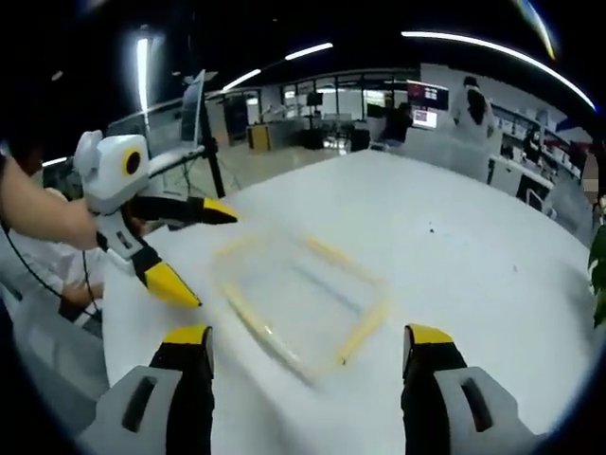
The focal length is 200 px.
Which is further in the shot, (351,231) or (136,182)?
(351,231)

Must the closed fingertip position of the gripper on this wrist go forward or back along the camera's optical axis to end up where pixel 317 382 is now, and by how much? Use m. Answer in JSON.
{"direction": "forward", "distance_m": 0.030}

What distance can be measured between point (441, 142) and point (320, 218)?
31.67 inches

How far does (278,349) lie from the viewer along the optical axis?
191mm

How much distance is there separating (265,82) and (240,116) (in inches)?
49.46

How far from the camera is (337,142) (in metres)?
4.453

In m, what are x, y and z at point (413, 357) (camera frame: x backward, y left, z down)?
(-0.071, -0.051, 0.058)

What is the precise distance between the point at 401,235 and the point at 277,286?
23.9 centimetres

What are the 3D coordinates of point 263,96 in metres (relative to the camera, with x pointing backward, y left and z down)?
(-4.731, 1.206, -3.981)

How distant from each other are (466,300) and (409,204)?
0.292 m

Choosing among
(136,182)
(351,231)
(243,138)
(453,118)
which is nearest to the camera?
(136,182)

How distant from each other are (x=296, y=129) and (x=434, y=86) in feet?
11.451

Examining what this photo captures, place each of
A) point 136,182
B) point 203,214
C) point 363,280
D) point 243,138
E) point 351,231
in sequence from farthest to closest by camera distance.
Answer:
point 243,138 → point 351,231 → point 363,280 → point 203,214 → point 136,182

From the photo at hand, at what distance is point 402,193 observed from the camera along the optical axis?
1.617 ft

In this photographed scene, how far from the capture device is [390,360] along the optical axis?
0.167 meters

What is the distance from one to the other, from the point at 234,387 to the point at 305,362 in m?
0.080

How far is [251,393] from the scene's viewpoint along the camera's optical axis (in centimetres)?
14.7

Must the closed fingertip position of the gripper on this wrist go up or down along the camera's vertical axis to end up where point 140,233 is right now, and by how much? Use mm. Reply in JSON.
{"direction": "up", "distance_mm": 56}

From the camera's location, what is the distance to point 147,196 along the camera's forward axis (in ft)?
0.568

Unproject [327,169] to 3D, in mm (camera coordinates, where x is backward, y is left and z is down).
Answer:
(-690, -78, -231)

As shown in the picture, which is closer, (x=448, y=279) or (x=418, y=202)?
(x=448, y=279)

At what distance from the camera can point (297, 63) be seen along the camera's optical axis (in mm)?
4122

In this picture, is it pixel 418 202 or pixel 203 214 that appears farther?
pixel 418 202

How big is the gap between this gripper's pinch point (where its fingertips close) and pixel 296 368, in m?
0.095

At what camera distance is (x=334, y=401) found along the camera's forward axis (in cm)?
13.9

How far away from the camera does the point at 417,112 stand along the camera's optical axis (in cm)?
217.8

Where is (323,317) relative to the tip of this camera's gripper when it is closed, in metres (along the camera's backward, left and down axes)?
(-0.095, -0.010, 0.043)
